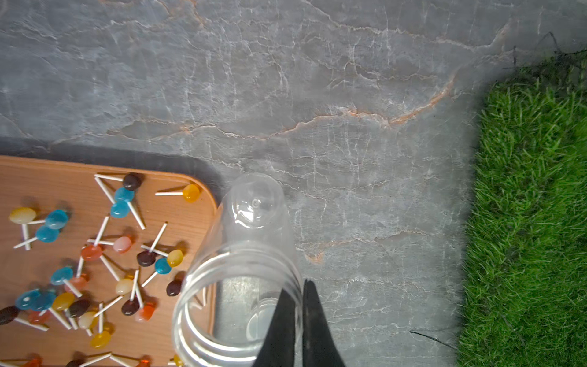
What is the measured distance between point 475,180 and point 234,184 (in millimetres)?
254

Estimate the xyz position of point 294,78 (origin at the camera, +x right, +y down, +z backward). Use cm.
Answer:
(-0.1, -8.8, -19.3)

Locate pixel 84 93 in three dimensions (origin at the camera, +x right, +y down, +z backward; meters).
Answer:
(-0.187, -0.070, -0.182)

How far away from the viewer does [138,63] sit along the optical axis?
181 mm

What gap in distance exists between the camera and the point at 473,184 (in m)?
0.224

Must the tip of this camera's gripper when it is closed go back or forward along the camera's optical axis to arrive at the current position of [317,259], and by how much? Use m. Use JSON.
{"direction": "forward", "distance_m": 0.132}

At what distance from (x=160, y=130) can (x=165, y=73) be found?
4.7cm

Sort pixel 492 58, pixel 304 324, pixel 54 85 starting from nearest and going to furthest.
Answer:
pixel 304 324, pixel 54 85, pixel 492 58

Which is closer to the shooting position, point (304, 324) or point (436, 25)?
point (304, 324)

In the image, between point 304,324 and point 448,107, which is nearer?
point 304,324

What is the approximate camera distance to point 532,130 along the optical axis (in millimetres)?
173

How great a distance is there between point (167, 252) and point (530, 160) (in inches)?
13.61

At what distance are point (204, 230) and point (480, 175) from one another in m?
0.286

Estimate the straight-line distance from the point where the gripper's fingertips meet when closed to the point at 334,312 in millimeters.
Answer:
180

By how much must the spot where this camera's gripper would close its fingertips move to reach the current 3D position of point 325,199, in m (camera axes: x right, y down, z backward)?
(0.031, -0.030, -0.121)

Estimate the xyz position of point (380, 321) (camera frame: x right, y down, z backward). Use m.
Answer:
(0.103, 0.161, -0.248)

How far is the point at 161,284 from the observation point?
21.4 centimetres

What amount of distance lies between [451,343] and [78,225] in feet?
1.449

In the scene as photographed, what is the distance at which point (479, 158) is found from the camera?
213 mm

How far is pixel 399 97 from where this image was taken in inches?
8.03

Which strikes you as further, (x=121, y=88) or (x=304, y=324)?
(x=121, y=88)

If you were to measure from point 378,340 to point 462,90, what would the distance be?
280 millimetres

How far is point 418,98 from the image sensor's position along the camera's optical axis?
0.675ft

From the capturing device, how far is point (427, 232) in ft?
0.764

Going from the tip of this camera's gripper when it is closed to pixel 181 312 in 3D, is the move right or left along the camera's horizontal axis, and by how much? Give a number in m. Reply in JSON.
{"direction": "left", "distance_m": 0.057}

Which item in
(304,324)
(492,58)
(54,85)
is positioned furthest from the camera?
(492,58)

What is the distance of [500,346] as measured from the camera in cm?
22.6
